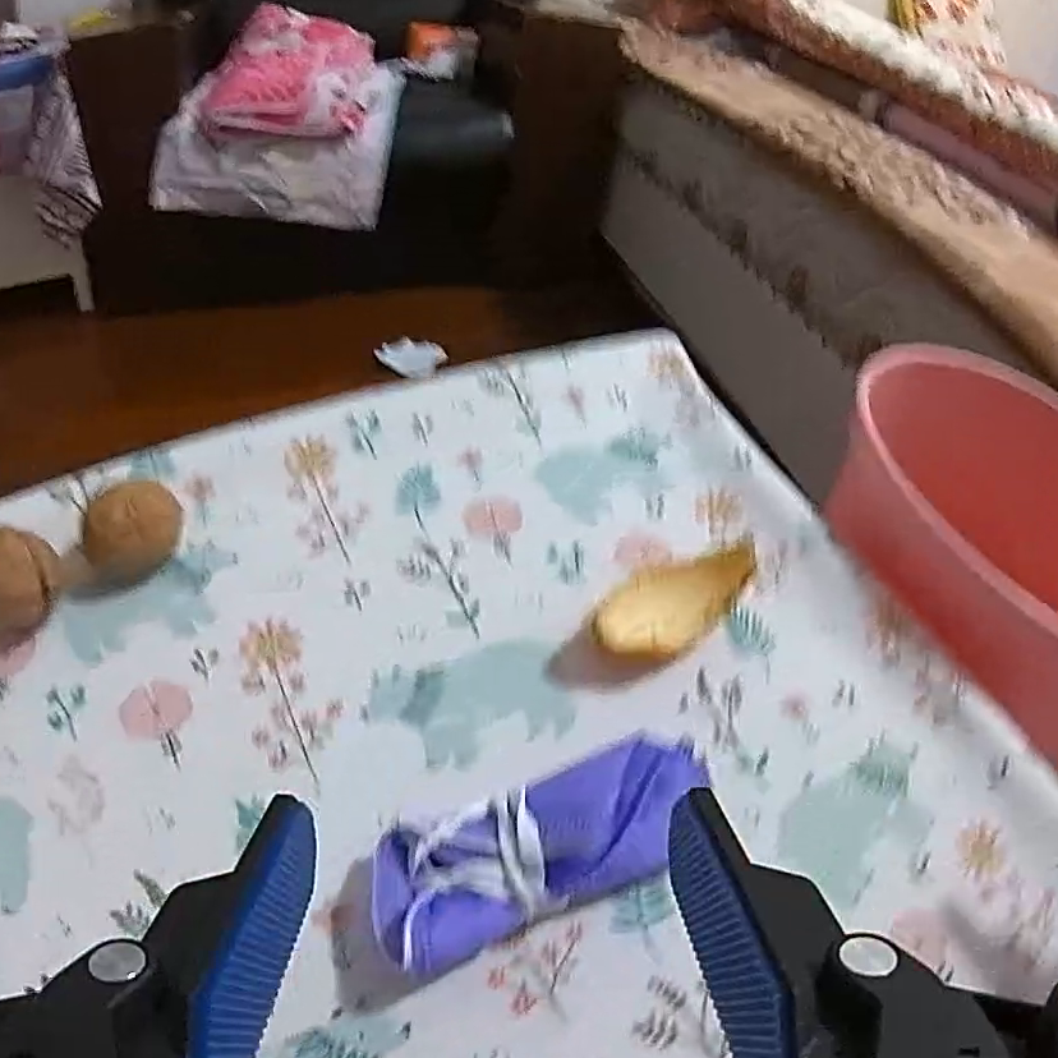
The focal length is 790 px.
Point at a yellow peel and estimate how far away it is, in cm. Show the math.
Position in the image: (671, 606)
Opposite edges: (665, 564), (691, 649)
Span in the image = √((691 − 665)² + (649 − 564)²) = 89 px
Physical span ≈ 3.1 cm
Distance from the camera = focal length × physical span ÷ span in the image = 790 × 3.1 ÷ 89 = 27.5 cm
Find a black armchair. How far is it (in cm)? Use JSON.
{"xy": [459, 134], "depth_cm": 112.9}
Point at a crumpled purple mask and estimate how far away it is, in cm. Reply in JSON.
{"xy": [524, 874], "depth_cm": 18.7}
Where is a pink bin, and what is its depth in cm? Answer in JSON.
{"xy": [1036, 569], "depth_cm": 40.2}
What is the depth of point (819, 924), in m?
0.082
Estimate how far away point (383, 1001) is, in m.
0.181
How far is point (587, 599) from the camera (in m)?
0.275
